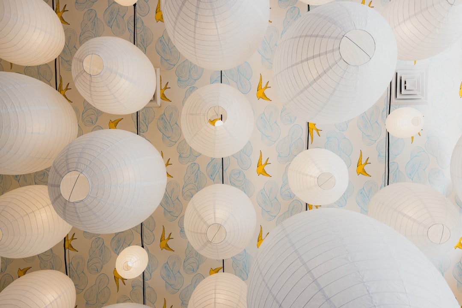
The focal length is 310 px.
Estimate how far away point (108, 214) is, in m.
1.253
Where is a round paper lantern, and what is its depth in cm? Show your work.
Location: (107, 181)
Endpoints: (50, 195), (164, 168)
Apparent size = sqrt((164 - 50)^2 + (195 - 168)^2) = 117 px
True size ≈ 48.0 cm
Depth = focal length * true size / apparent size = 310 * 48.0 / 117 = 127.2 cm
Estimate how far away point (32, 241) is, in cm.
146.2
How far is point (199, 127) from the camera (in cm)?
150.5
